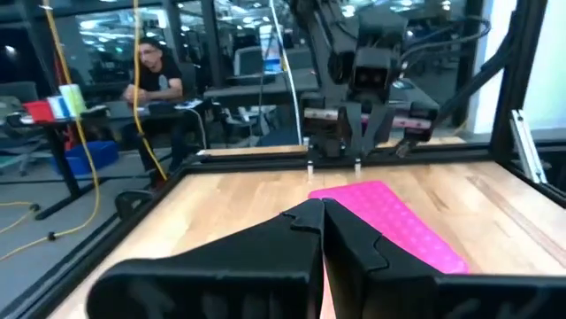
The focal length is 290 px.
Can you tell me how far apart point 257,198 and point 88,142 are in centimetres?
354.7

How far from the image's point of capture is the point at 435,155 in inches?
25.52

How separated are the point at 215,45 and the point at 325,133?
2.510ft

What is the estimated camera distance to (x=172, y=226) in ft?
1.651

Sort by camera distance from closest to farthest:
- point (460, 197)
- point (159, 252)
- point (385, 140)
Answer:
point (385, 140)
point (159, 252)
point (460, 197)

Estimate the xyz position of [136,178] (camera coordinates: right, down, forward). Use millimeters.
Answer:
(-1473, 159, 2816)

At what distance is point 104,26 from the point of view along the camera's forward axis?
130.31 inches

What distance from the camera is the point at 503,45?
55.1 centimetres

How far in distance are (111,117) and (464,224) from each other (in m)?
2.083

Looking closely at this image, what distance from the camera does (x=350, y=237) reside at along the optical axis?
72mm

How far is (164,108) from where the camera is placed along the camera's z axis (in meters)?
1.834

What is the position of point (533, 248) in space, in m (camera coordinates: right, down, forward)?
(0.330, 0.114, 0.377)

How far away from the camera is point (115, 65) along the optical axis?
134.23 inches

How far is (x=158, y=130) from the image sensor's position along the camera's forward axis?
200.9 centimetres

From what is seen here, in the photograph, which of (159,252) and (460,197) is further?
(460,197)

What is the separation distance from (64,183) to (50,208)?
557 millimetres

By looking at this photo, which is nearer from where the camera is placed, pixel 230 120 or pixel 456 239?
pixel 456 239
